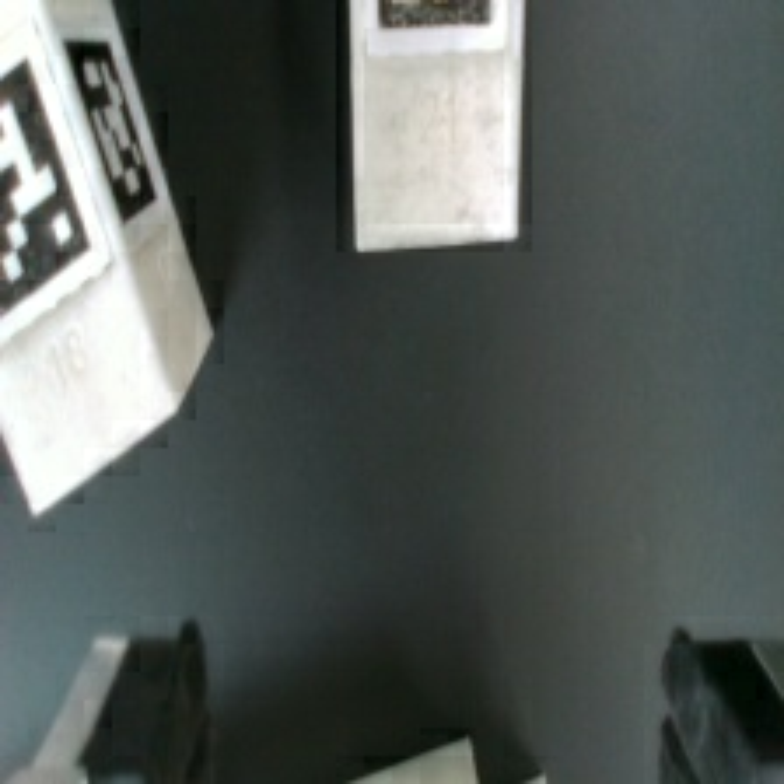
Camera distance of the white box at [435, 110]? 99 millimetres
